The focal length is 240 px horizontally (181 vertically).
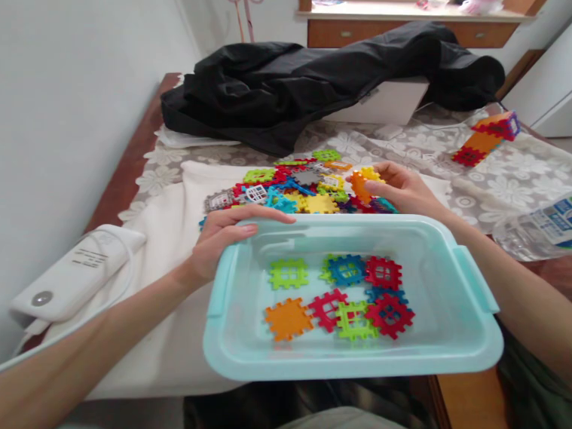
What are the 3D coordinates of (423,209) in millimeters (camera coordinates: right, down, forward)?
(178, -8, 288)

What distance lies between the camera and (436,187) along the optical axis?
416 mm

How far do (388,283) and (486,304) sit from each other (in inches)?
5.12

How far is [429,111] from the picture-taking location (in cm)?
60.7

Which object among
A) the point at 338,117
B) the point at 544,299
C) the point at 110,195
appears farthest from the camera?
the point at 338,117

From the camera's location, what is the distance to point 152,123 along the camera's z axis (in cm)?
60.5

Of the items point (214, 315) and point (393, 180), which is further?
point (393, 180)

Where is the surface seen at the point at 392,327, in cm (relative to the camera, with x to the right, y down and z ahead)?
(13.1, 18.2, 28.7)

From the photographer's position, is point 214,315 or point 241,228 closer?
point 214,315

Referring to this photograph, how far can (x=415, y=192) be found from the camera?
11.37 inches

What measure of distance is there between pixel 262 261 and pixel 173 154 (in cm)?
36.8

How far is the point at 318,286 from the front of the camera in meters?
0.33

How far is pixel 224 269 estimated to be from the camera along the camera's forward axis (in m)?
0.23

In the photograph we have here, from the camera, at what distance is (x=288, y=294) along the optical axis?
12.90 inches

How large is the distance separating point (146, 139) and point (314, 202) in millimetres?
447

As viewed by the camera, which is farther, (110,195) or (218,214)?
(110,195)

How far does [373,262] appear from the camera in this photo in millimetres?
337

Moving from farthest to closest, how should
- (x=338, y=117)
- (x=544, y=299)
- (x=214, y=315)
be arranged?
1. (x=338, y=117)
2. (x=544, y=299)
3. (x=214, y=315)

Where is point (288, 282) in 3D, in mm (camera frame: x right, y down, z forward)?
(5, 123, 337)

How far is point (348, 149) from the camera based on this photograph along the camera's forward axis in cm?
51.6

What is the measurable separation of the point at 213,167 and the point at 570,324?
55.2 centimetres

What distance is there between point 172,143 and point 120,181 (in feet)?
0.49

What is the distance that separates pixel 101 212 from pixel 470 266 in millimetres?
542
